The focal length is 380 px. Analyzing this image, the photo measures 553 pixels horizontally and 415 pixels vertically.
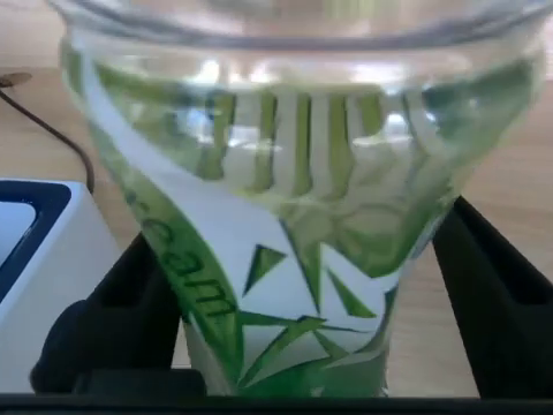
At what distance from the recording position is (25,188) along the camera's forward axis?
0.158 metres

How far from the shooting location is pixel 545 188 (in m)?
0.224

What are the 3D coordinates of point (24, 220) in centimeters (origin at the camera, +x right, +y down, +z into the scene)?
(-10.2, 0.5, 15.4)

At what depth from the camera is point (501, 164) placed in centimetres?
24.7

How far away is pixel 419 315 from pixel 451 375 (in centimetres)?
2.7

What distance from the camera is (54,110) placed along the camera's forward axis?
0.350 m

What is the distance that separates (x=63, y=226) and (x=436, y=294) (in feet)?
0.536

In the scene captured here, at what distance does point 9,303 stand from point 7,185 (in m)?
0.060

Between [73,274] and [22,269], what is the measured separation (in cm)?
2.3

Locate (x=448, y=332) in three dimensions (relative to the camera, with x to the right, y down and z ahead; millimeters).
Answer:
(74, 54, 159)

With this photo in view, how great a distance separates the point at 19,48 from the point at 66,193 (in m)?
0.390

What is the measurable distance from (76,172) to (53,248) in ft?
0.481

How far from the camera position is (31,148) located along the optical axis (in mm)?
300

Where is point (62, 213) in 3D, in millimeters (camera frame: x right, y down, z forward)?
(-85, 3, 151)

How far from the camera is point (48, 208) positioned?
153mm

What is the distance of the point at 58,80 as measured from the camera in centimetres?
40.4

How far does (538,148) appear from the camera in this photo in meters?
0.256

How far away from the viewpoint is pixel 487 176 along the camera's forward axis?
0.784 ft
